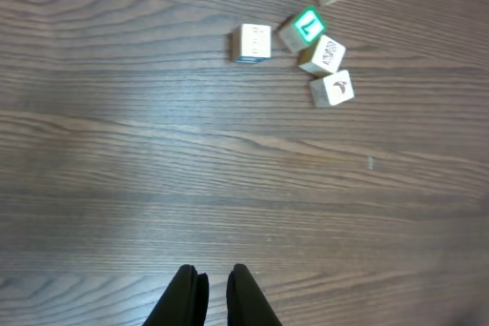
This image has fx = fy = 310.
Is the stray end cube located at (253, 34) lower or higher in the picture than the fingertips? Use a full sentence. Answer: In the picture, the stray end cube located at (253, 34) appears higher than the fingertips.
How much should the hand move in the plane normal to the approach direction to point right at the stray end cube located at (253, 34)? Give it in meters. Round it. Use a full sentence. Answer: Move the gripper 0.05 m to the right and 0.06 m up.
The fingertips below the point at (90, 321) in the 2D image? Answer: No.
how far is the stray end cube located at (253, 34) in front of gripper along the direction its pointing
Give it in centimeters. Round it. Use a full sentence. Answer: Depth-wise, along the approach, the stray end cube located at (253, 34) lies in front of the fingers by 25 cm.
